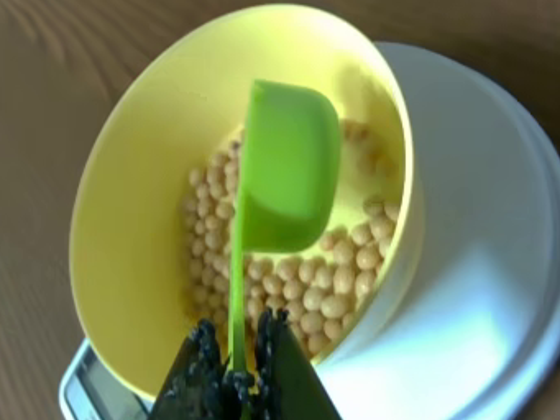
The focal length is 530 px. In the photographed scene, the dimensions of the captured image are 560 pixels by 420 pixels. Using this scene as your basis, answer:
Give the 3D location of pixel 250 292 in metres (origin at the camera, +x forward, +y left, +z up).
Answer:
(0.179, 0.010, -0.027)

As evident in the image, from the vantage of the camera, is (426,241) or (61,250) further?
(61,250)

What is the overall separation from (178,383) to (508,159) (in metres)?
0.119

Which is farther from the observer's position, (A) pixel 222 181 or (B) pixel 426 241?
(A) pixel 222 181

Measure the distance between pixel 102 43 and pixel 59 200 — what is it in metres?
0.116

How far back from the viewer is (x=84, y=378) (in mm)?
246

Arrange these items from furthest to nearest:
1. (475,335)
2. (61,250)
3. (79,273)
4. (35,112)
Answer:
(35,112)
(61,250)
(79,273)
(475,335)

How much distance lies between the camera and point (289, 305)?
17.2cm

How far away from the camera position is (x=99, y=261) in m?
0.179

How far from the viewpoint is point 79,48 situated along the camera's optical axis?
1.213 feet

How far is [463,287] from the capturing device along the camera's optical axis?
6.04 inches

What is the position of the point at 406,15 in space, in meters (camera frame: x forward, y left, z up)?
(0.237, -0.055, 0.086)

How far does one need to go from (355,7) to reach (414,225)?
6.12 inches

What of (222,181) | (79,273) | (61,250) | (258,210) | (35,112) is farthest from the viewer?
(35,112)

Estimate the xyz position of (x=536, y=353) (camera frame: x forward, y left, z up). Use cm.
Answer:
(15.4, -6.9, -3.9)

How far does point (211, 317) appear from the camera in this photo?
7.33 inches

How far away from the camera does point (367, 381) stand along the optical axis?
16.0cm

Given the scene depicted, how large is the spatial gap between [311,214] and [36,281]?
0.249 m

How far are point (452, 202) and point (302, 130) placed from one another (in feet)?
0.198

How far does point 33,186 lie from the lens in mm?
346

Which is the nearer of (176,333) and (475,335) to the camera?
(475,335)

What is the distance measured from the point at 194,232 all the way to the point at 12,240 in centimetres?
19.9

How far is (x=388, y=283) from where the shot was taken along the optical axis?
0.407 ft
